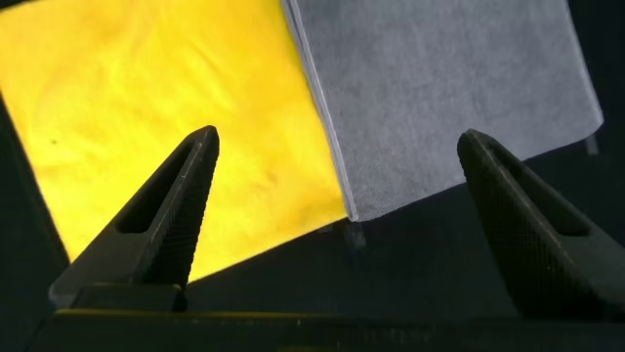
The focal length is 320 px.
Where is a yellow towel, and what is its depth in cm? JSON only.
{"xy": [127, 71], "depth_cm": 28.1}
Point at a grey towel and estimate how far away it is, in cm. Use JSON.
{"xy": [428, 68], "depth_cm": 32.5}
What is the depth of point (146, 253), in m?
0.07
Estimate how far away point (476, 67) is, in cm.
34.0
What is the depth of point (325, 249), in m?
0.31
